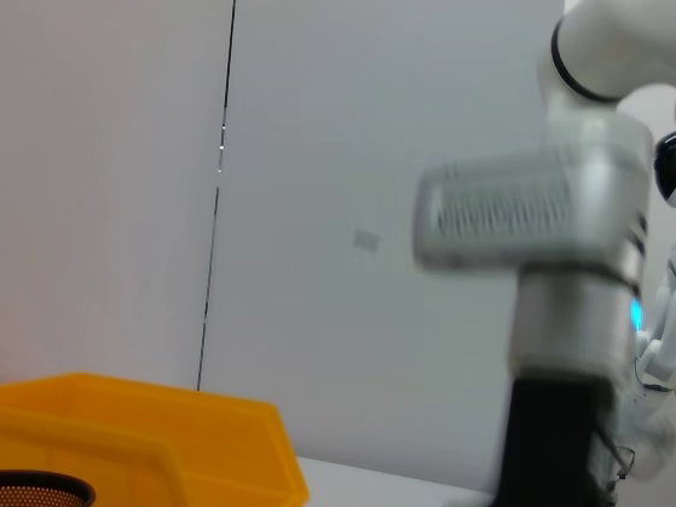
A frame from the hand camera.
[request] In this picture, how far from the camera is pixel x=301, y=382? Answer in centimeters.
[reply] 89.9
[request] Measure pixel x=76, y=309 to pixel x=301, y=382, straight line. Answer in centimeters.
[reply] 31.0
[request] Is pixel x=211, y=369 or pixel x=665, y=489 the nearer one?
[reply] pixel x=211, y=369
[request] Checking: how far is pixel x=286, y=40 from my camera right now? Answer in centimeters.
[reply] 91.8
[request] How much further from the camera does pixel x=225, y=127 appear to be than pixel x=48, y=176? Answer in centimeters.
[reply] 29.4
